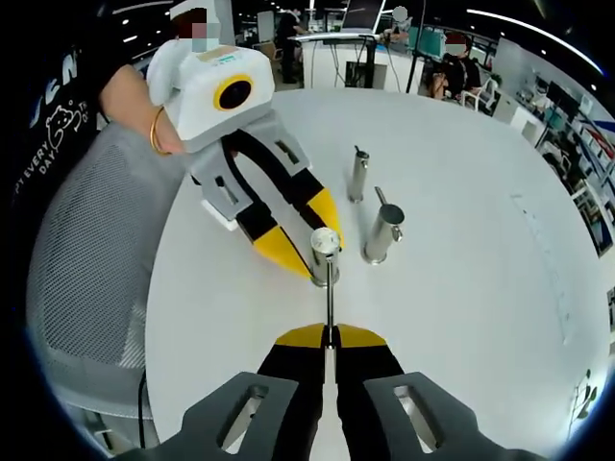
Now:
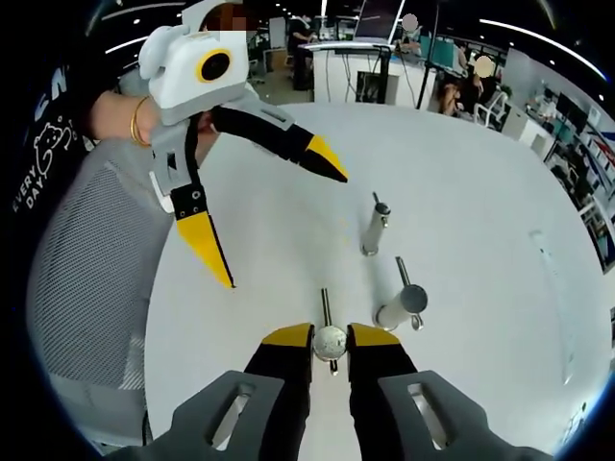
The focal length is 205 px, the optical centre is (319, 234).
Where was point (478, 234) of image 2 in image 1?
[457, 191]
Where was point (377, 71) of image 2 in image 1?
[363, 60]
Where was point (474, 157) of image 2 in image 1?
[454, 132]
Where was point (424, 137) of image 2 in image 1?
[405, 114]
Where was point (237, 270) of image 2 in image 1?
hidden
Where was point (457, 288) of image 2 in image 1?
[439, 232]
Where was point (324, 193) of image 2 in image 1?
[314, 157]
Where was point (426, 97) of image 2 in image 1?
[414, 84]
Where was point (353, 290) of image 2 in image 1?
[342, 230]
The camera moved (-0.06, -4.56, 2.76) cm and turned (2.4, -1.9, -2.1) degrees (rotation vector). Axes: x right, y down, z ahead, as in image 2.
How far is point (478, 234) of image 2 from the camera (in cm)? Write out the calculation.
In image 1: (457, 191)
Lens distortion: too large to triangulate
Depth by eye ≈ 21.1 cm
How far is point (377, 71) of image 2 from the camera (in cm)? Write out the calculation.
In image 1: (363, 60)
Lens distortion: too large to triangulate
Depth by eye ≈ 135.4 cm
